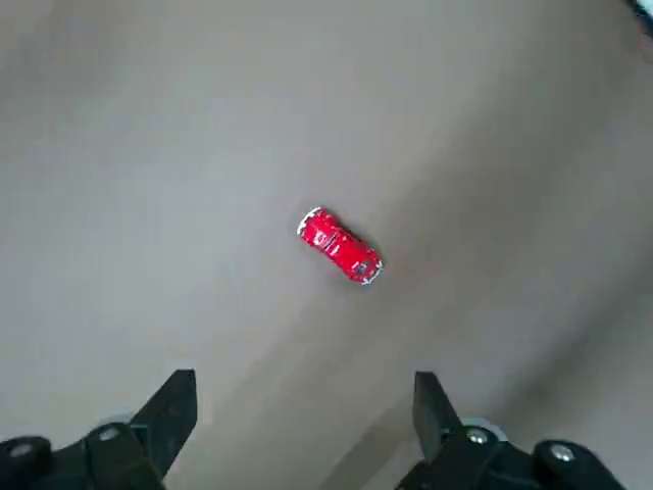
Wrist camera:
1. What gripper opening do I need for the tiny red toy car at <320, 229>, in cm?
Around 3.9 cm
